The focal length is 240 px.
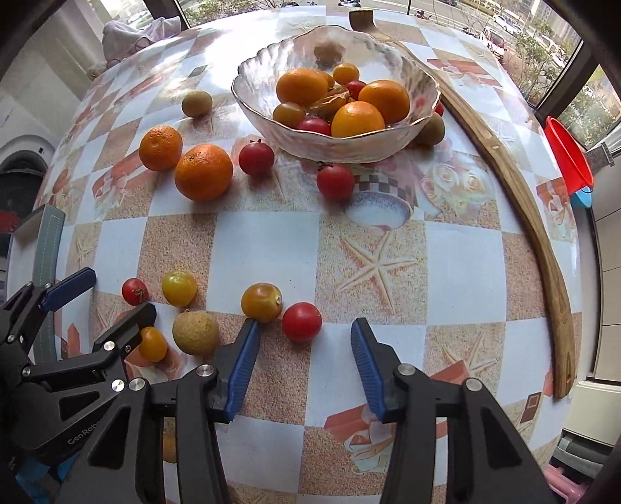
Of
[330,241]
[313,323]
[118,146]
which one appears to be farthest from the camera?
[118,146]

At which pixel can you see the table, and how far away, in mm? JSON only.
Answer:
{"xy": [272, 248], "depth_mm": 139}

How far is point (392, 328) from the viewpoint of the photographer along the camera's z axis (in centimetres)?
12.4

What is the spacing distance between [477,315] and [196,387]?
154 mm

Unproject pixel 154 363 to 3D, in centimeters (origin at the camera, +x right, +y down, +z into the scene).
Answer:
(-10.5, 6.9, 13.2)

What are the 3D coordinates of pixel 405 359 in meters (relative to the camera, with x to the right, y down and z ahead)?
(0.057, 0.054, 0.120)

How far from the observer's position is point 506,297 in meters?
0.118

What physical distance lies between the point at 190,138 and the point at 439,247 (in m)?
0.207

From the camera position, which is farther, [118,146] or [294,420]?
[118,146]

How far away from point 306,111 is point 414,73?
0.281 feet

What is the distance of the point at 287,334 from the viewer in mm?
117

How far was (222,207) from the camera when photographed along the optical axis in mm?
148

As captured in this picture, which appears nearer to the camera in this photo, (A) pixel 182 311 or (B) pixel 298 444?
(B) pixel 298 444

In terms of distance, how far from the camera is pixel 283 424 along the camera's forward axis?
0.387 feet

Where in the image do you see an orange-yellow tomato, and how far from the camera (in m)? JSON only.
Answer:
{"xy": [261, 302], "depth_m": 0.118}

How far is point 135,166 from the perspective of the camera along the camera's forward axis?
0.167 metres

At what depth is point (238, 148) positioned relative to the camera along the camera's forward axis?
0.513 ft

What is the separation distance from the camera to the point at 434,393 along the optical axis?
5.8 cm

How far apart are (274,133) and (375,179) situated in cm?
6.9

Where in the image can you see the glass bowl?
[423, 83]
